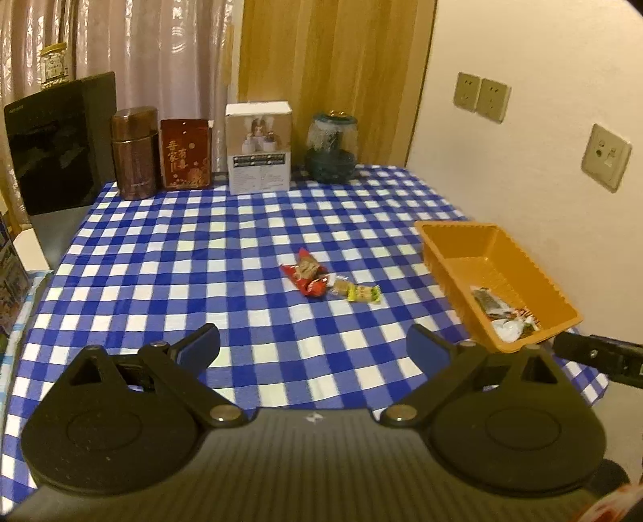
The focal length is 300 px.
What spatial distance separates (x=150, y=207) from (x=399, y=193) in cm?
57.3

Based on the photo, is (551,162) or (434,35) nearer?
(551,162)

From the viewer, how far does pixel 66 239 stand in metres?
0.581

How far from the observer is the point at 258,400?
0.918ft

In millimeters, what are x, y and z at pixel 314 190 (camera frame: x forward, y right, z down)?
(672, 5, -144)

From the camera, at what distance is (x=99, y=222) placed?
19.39 inches

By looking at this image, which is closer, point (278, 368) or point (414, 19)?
point (278, 368)

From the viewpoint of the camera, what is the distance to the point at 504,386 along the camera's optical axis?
0.201 feet

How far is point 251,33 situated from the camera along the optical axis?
1.744 feet

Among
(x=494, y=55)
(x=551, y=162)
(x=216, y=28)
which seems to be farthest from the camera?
(x=216, y=28)

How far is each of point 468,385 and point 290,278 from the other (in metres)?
0.355

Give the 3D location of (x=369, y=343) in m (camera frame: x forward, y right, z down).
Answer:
(0.352, 0.070, 0.111)

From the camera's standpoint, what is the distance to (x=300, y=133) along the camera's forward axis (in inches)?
28.37

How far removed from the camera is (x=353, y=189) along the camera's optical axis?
696 mm

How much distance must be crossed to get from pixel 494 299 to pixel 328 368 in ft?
0.855

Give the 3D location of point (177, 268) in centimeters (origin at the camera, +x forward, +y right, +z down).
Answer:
(42.5, -20.6, 2.3)

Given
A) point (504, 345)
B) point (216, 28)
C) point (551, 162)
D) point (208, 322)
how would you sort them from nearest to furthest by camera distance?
point (504, 345) < point (208, 322) < point (551, 162) < point (216, 28)

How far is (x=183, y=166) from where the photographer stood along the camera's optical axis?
586 millimetres

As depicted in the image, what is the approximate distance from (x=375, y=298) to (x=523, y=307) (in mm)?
272

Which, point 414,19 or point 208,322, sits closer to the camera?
point 208,322

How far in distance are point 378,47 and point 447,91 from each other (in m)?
0.212

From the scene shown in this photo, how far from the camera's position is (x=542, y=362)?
69mm

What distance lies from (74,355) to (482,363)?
0.406m
